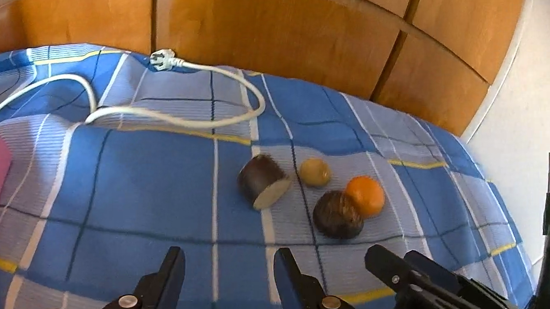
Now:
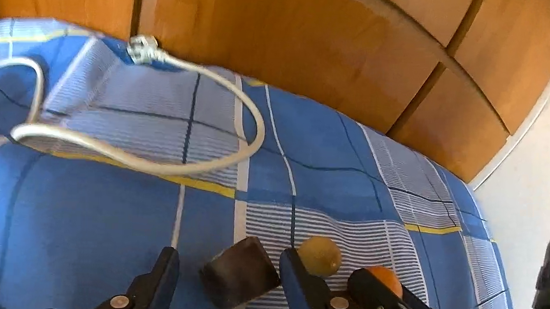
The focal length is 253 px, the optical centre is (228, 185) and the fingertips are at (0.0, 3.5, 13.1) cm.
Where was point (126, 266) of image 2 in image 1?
[185, 190]
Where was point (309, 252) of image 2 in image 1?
[307, 166]
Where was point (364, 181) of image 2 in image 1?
[346, 129]
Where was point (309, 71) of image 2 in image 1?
[293, 58]
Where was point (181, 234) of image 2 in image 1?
[219, 168]
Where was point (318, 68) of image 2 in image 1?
[300, 53]
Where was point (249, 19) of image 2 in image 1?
[241, 26]
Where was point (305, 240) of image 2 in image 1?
[304, 162]
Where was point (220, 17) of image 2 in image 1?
[219, 27]
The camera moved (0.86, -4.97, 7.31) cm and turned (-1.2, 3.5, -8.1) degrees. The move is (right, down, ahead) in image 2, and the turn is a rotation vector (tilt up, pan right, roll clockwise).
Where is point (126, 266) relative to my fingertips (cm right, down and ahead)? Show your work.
Same point in image 1: (185, 190)
Lens distortion: too large to triangulate
Depth by eye ≈ 11.5 cm
Right of the camera ≈ -5.1 cm
Down from the camera ≈ 4.1 cm
Offset = (right, down, depth) − fingertips = (-5.1, 4.1, 11.5) − (0.0, 3.5, 13.1) = (-5.1, 0.6, -1.6) cm
Is that point where the fingertips would close? no
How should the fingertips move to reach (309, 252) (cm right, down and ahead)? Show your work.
Same point in image 1: (307, 166)
Lens distortion: small
With the camera's turn undone = (307, 166) rotated by (1.2, -3.5, 8.1) degrees = (293, 171)
Disparity in y = 171 − 252 = -81 px
Pixels from centre = 171 − 185 = -14 px
Depth = (focal length × move down − pixels from centre × move ahead) ÷ disparity = (253 × (-4.97) − (-14) × 7.31) ÷ (-81) = (-1257.41 − (-102.34)) ÷ (-81) = -1155.07 ÷ (-81) = 14.3 cm
Right of the camera ≈ 4.9 cm
Down from the camera ≈ 4.0 cm
Offset = (right, down, depth) − fingertips = (4.9, 4.0, 14.3) − (0.0, 3.5, 13.1) = (4.9, 0.5, 1.2) cm
Is that point where the fingertips would close? maybe
